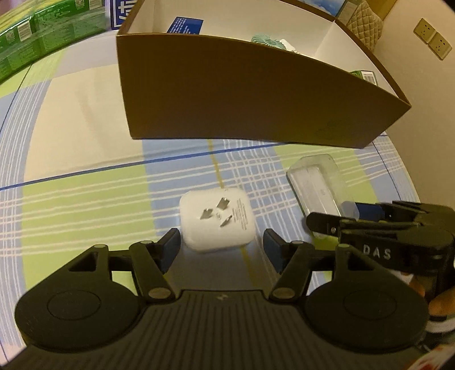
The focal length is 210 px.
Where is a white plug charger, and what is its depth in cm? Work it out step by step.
Position in the image: (217, 224)
Endpoints: (180, 223), (253, 215)
Size in the image = √((253 - 180)² + (223 - 215)²) = 73 px
Actual size ≈ 5.9 cm
Distance from the camera = focal length × actual size / size in the image = 210 × 5.9 / 73 = 17.0 cm
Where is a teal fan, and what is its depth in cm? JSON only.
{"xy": [266, 39], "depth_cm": 29.6}
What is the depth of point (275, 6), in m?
0.268
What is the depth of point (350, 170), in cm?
26.1
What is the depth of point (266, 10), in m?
0.277
